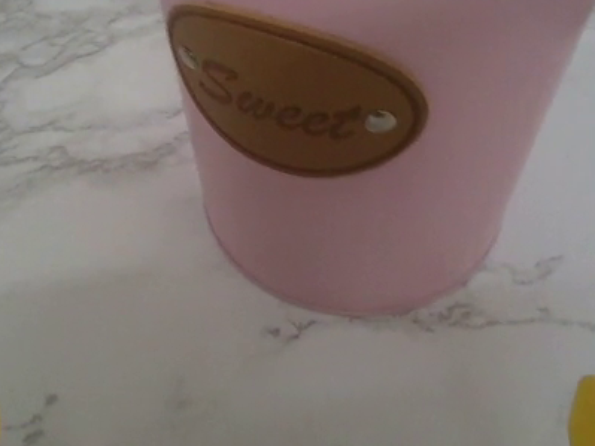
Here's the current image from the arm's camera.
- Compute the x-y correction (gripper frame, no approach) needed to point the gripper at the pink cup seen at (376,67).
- right: 0.016 m; up: 0.046 m
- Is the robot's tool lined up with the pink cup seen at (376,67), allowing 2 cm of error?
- no
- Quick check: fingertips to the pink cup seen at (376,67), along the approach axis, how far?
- 0.032 m
